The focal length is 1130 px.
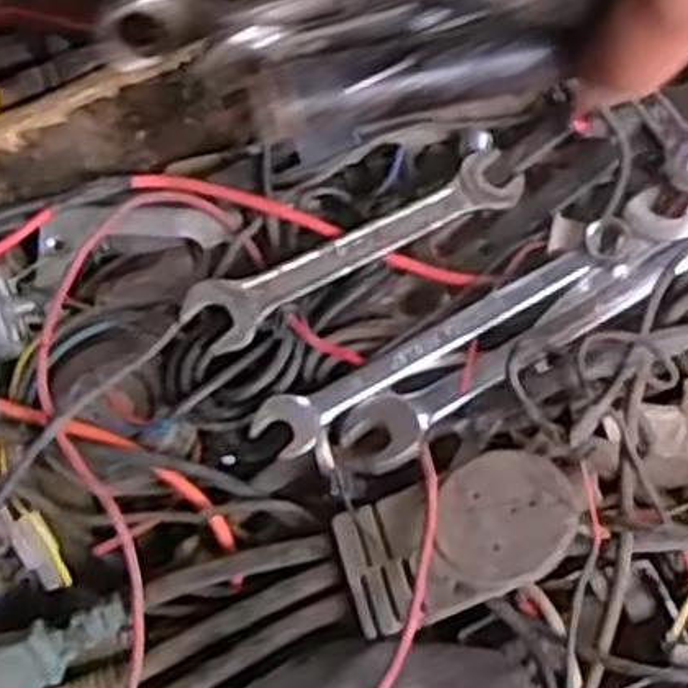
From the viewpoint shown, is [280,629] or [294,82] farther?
[280,629]

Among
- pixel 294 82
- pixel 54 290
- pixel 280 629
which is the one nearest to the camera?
pixel 294 82

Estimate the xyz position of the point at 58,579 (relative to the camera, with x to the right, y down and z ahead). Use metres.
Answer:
(-0.106, 0.087, 0.430)

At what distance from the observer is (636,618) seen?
39.9cm

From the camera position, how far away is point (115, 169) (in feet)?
1.536

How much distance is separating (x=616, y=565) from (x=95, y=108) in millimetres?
254

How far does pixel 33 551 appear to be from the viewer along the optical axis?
430mm

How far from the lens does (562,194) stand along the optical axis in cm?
45.5

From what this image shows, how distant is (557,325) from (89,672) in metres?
0.215

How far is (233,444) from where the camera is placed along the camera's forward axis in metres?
0.433

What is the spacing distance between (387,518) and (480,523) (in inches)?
1.30

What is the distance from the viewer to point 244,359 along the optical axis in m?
0.432

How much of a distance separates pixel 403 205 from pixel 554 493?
13.4cm

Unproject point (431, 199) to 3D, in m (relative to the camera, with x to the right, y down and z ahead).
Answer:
(0.035, -0.059, 0.450)

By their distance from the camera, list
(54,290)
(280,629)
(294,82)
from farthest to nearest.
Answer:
1. (54,290)
2. (280,629)
3. (294,82)

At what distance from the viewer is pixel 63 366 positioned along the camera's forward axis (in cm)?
45.5

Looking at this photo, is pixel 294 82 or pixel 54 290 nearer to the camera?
pixel 294 82

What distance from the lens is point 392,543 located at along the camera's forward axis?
0.396 m

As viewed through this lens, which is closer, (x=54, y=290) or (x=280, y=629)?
(x=280, y=629)

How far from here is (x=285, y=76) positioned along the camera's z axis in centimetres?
31.5

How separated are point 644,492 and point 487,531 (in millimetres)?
69

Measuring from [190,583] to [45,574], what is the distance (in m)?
0.061

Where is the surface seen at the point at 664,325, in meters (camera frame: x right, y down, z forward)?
(0.118, -0.007, 0.408)
